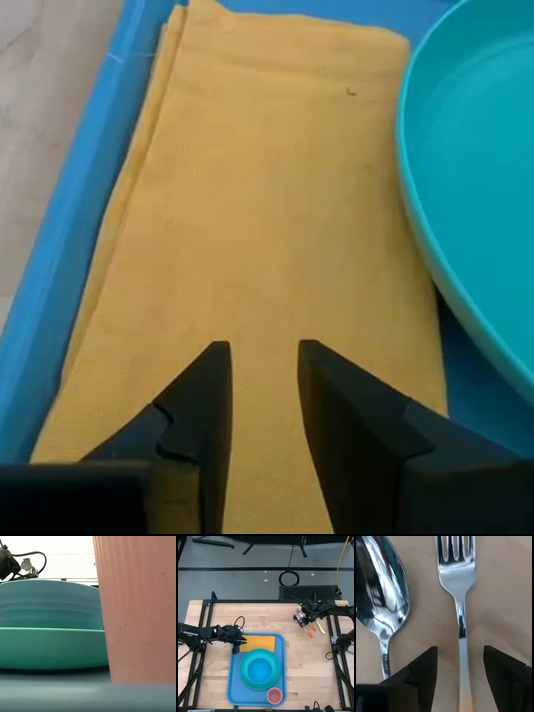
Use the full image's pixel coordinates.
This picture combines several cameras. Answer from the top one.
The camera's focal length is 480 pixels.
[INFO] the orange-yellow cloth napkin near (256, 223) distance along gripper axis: 7.1 centimeters
